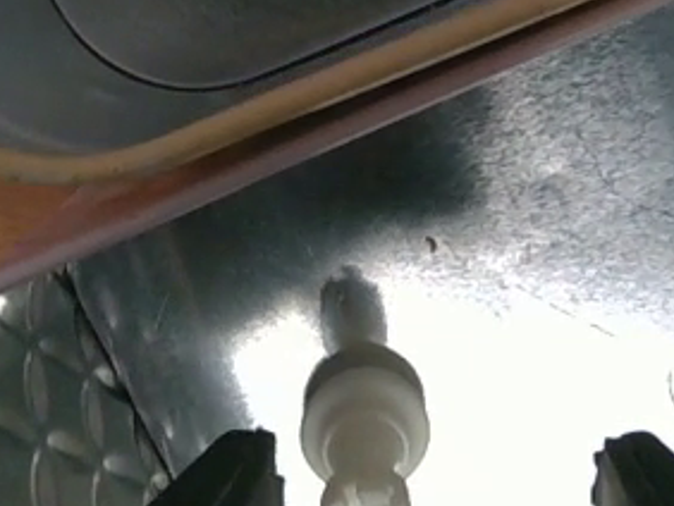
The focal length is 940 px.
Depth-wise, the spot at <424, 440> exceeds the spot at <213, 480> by 0.044 m.
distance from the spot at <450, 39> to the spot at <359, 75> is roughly 0.008 m
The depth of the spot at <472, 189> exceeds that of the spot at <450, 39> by 0.055 m.
